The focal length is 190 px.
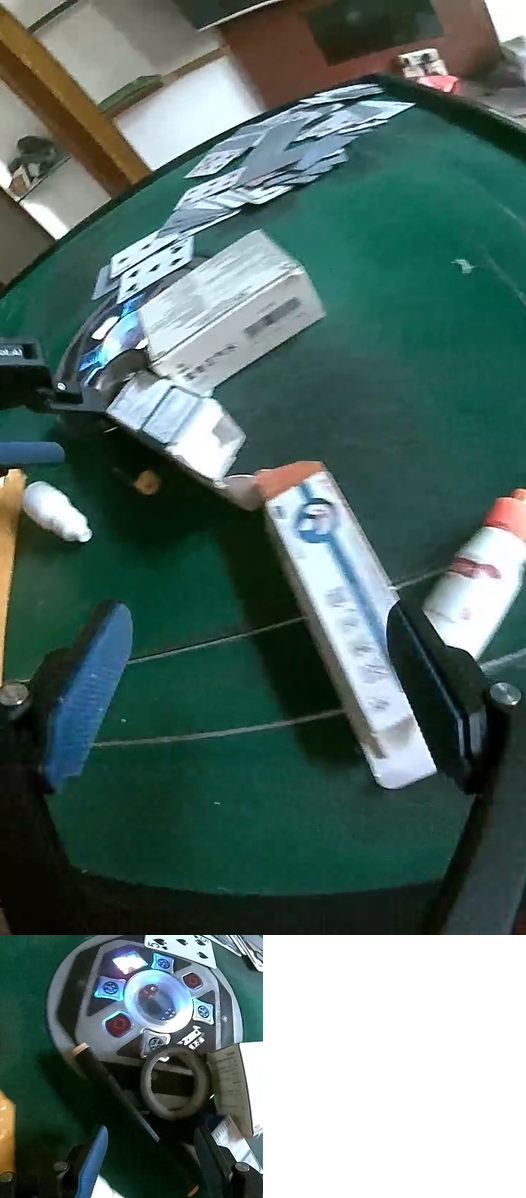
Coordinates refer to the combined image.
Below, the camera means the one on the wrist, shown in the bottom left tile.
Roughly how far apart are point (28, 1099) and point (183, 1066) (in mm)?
112

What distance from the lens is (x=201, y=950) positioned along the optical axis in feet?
0.56

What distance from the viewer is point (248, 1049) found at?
0.10 meters

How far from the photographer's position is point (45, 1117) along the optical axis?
0.12 metres

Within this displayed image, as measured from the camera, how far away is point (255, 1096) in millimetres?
100

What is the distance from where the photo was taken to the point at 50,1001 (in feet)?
0.42

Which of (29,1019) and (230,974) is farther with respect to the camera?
(230,974)

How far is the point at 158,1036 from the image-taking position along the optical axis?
14.1cm

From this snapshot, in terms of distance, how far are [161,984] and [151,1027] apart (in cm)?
4.2

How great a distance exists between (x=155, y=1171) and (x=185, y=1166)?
24 mm

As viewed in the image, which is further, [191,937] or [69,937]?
[191,937]

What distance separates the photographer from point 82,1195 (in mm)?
64

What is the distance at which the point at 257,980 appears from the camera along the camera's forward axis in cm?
18.9

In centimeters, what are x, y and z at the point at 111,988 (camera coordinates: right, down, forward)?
(-1.6, -5.9, 14.0)

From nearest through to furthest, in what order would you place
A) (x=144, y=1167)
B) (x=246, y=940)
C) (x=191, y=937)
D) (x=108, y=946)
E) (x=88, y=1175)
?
(x=88, y=1175), (x=144, y=1167), (x=108, y=946), (x=191, y=937), (x=246, y=940)

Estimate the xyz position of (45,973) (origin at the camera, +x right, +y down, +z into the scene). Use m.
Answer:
(-0.069, -0.074, 0.131)

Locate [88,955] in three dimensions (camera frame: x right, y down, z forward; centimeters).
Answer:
(-3.8, -9.3, 14.1)

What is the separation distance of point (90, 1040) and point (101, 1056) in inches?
0.54

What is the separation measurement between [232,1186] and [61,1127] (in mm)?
104

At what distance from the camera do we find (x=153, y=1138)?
12.5 cm

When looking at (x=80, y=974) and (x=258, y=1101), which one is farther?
(x=80, y=974)

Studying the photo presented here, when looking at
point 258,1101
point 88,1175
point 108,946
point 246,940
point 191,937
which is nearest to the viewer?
point 88,1175

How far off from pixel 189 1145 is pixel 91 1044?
3.99 inches
